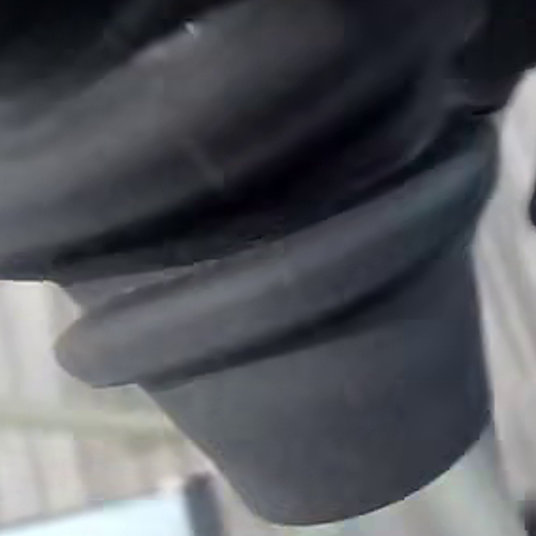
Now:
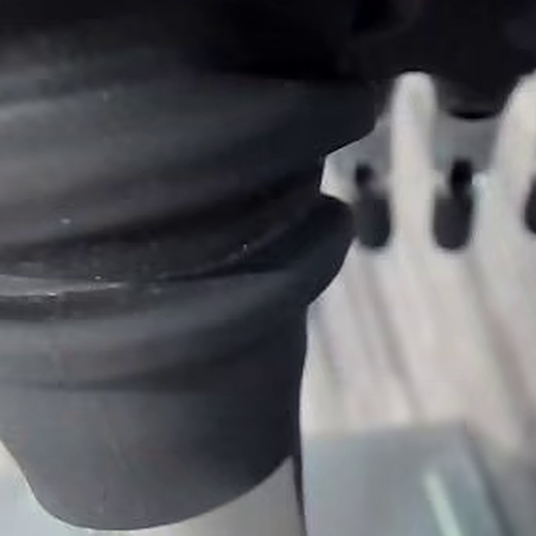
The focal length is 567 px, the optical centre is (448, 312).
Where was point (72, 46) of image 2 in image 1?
on the gripper
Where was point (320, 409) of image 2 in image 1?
hidden
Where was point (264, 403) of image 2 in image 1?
on the gripper
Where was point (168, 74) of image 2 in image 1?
on the gripper
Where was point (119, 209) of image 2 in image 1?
on the gripper
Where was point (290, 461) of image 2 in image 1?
on the gripper
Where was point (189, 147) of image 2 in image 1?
on the gripper
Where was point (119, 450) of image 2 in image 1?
moved
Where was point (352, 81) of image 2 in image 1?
on the gripper
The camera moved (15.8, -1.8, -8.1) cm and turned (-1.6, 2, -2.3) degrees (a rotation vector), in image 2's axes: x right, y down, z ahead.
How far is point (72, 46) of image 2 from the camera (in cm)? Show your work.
Same point in image 1: it moves with the camera, so can't triangulate
Depth by eye ~ 4.0 cm
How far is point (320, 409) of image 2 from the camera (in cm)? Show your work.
Same point in image 1: hidden, so can't triangulate
Depth by eye ~ 74.2 cm
